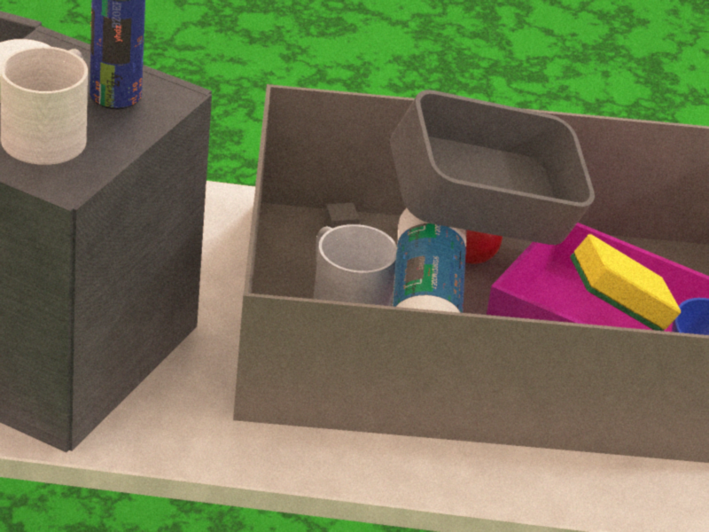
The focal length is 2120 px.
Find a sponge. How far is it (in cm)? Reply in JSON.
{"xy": [625, 284], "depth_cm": 223.6}
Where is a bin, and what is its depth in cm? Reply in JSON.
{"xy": [490, 168], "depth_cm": 240.8}
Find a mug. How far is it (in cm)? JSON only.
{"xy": [354, 265], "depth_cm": 241.7}
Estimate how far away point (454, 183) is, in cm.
226.4
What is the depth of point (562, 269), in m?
2.519
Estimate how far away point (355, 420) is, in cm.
225.5
